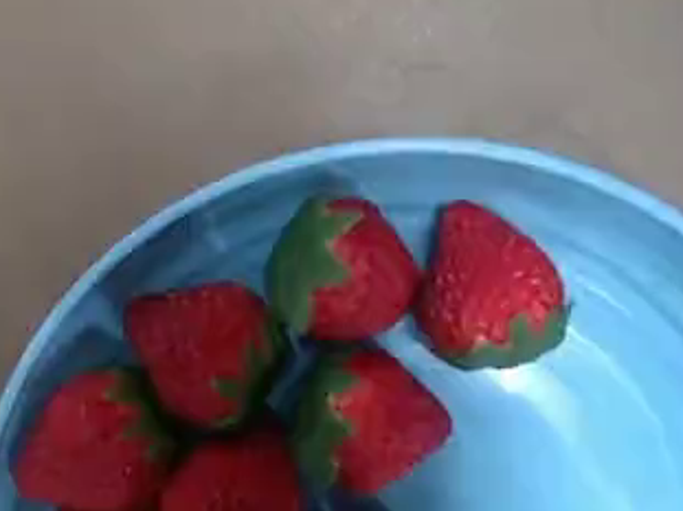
Question: To get the dark red strawberry @ (495, 310) centred in the shot as soon as possible, should the camera turn left or right?
Answer: right

Question: In photo terms, if a rope tied to the blue bowl @ (640, 503) is pulled leftwards, does the blue bowl @ (640, 503) move away from the centre or toward the centre?
Answer: toward the centre

